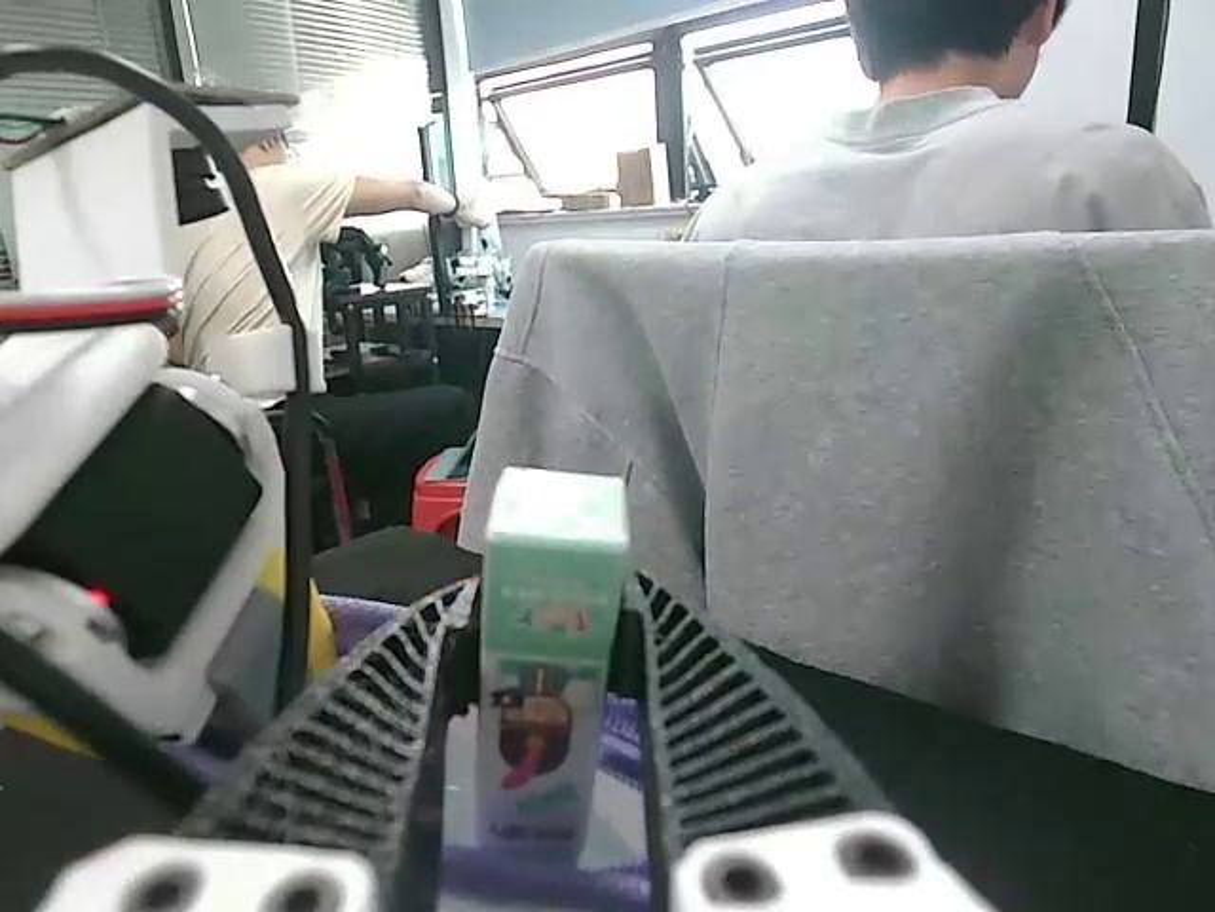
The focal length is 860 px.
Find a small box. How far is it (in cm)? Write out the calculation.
Location: (538, 645)
Edges: (482, 658), (606, 672)
Size in pixels = √((606 - 482)² + (672 - 658)²) = 125 px
Real size ≈ 1.7 cm
Distance from the camera = focal length × real size / size in pixels = 860 × 1.7 / 125 = 11.7 cm
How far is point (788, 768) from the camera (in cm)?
8.9
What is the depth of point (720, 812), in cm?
8.4
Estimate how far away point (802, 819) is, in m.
0.082
